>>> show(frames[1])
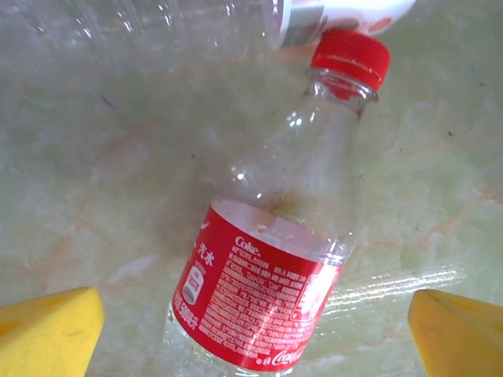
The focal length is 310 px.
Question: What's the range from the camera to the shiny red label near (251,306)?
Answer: about 108 mm

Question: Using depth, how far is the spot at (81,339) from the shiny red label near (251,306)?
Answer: about 53 mm

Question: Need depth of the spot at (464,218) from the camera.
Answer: about 170 mm

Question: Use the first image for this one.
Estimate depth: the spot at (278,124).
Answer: about 160 mm

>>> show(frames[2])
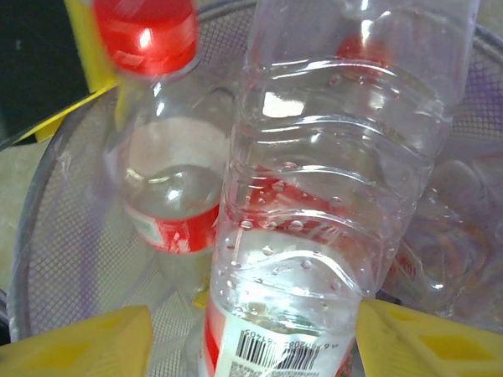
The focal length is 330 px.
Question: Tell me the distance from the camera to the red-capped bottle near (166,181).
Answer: about 150 mm

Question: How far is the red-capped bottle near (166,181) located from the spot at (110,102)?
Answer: about 76 mm

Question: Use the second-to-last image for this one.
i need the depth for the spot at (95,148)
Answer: about 159 mm

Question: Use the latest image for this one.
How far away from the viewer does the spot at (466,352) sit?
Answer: about 68 mm

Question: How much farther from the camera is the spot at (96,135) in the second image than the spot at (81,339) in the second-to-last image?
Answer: 108 mm

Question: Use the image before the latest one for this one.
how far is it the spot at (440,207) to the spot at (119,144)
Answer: about 176 mm

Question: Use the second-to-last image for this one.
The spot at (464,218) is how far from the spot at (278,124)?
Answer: about 116 mm

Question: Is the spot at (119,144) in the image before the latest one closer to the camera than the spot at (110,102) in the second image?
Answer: yes

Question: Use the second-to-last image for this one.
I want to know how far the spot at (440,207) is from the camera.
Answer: about 169 mm

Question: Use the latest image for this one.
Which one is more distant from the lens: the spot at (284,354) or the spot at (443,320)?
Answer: the spot at (284,354)

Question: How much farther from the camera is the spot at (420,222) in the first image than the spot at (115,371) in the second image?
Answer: 100 mm

